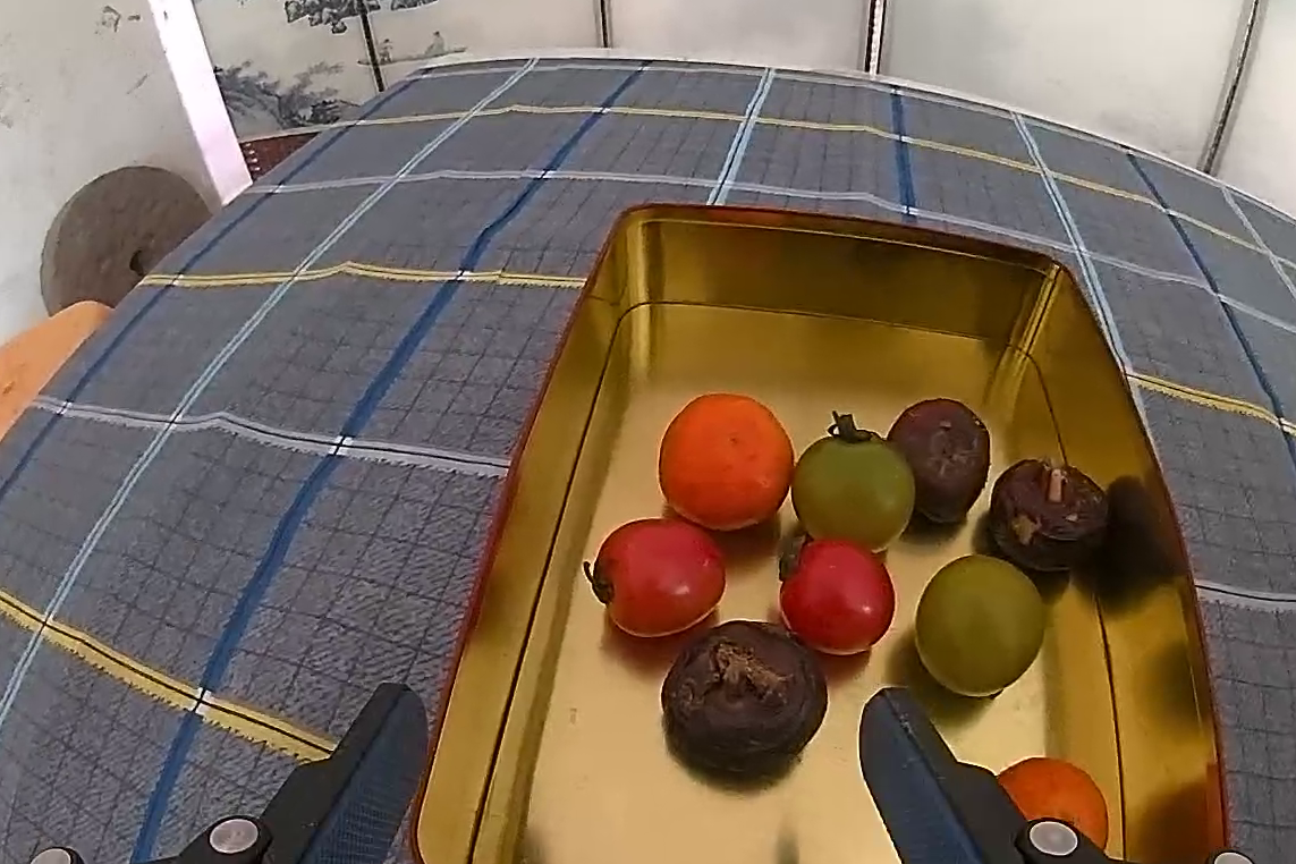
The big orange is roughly 39 mm across.
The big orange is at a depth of 192 mm.
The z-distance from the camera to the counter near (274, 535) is 223 mm.
